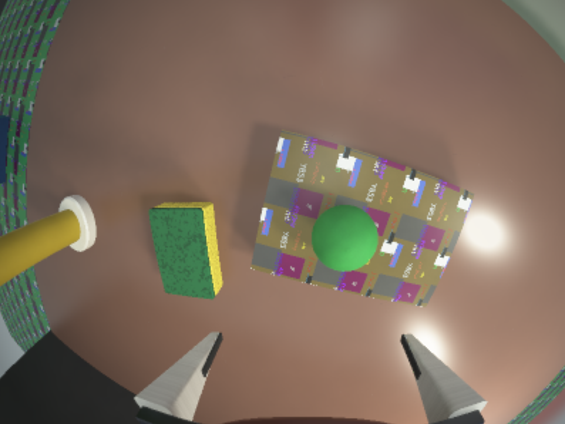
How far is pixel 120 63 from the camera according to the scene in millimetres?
246

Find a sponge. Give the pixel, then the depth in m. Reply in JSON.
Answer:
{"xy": [187, 248], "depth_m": 0.255}

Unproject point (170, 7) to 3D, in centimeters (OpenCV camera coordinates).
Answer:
(-15.3, -26.3, 22.1)

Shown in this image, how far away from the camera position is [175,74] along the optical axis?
24.3 centimetres

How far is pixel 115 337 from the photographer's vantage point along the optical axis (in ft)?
1.228

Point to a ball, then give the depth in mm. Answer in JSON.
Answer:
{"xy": [345, 238], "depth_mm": 175}

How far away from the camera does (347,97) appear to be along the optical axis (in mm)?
228

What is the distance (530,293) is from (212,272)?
49.9 cm

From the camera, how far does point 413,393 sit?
1.052 feet

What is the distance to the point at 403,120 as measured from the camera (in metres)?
0.225

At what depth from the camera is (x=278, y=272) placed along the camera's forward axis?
0.250m

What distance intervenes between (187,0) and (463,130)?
14.61 inches

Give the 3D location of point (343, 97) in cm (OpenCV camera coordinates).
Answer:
(6.0, -11.8, 22.9)

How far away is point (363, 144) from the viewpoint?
238 millimetres

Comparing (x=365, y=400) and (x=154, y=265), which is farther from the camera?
(x=365, y=400)

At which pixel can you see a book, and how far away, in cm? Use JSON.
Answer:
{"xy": [370, 184], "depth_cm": 21.6}

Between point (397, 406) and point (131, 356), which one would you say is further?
point (131, 356)

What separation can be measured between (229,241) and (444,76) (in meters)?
0.314

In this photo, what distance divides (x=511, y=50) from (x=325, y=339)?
48.1 cm

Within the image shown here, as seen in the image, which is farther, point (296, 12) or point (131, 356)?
point (131, 356)
